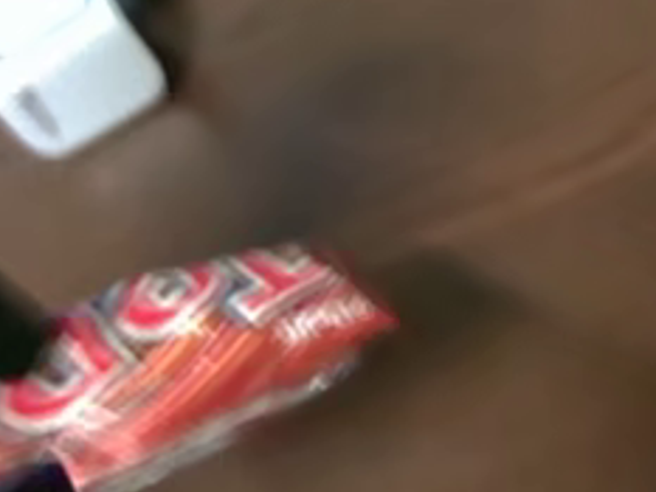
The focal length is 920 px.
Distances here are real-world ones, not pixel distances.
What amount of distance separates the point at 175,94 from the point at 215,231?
135mm

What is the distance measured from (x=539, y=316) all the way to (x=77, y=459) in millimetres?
170

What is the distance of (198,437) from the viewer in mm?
238

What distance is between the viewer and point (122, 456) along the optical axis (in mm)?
226

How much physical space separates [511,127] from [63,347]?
232 millimetres

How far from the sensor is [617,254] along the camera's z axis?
327mm

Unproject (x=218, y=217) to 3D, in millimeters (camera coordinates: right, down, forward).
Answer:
(-50, -14, 466)

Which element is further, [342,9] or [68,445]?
[342,9]

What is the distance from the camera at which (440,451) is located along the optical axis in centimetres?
31.9

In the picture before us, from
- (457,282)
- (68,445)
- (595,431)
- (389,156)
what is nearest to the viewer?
(68,445)

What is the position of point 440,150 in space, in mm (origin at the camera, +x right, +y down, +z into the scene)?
(52, -43, 413)

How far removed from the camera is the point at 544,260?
1.127ft

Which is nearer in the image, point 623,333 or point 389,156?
point 623,333

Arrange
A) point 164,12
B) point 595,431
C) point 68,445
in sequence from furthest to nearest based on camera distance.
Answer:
point 164,12
point 595,431
point 68,445

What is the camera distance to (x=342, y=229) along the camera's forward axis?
415 mm

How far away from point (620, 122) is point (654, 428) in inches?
5.55

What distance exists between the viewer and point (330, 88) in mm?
487

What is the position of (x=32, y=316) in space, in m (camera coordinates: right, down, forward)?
(-0.065, 0.015, 0.227)

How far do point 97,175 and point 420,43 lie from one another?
20.0 cm

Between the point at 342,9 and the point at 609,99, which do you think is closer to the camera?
the point at 609,99

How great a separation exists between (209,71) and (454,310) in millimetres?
270

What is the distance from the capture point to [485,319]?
342mm

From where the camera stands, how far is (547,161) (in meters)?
0.373
